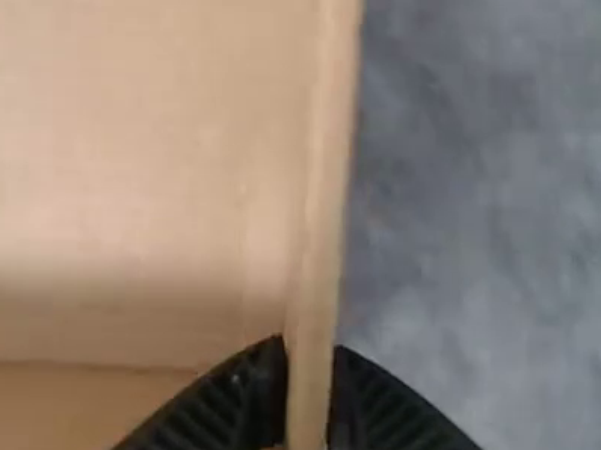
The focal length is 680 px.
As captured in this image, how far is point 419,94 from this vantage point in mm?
127

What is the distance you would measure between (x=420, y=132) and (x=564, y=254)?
3.8 centimetres

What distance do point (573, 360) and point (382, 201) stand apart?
53 mm

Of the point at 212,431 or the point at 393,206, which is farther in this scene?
the point at 393,206

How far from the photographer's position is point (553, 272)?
133 mm

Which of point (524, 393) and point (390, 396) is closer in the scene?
point (390, 396)

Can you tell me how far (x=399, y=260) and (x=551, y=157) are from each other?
0.116ft

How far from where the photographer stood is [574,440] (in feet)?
0.467

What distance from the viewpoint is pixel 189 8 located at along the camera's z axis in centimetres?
13.2

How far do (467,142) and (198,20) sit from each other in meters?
0.056

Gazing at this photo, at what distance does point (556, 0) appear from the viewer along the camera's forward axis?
0.397 ft

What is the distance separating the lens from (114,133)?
138mm

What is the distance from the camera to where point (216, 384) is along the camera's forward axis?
4.52 inches

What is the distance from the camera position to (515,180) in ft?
0.425

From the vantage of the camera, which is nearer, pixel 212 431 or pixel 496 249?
pixel 212 431

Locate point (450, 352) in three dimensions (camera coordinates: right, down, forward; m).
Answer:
(0.031, 0.027, 0.140)

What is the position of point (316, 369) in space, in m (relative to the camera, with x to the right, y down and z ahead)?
(0.003, 0.023, 0.110)

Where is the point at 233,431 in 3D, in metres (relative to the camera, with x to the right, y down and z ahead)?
(-0.010, 0.032, 0.106)

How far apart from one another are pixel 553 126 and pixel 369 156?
35 mm

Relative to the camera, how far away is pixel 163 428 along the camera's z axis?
10.4cm

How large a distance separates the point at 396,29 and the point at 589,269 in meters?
0.061
